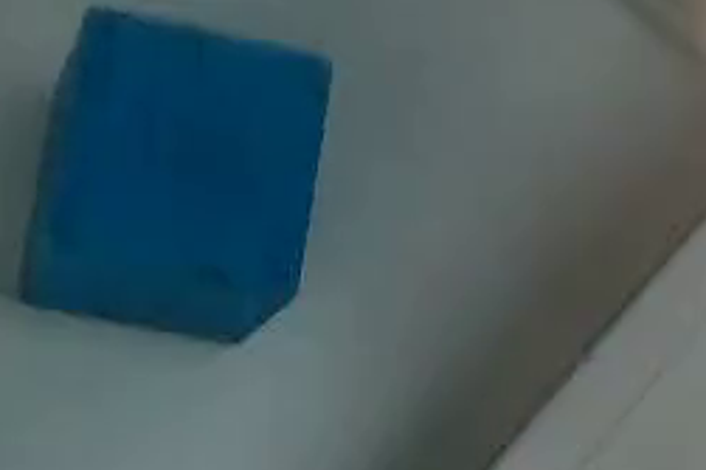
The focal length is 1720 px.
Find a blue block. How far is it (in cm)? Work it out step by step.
Location: (172, 212)
Edges: (47, 152), (309, 204)
Size in pixels = √((309 - 47)² + (204 - 152)²) = 267 px
Real size ≈ 5.2 cm
Depth = focal length · real size / size in pixels = 1720 · 5.2 / 267 = 33.5 cm
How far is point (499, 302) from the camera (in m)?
0.381
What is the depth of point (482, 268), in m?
0.384
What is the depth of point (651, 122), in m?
0.396
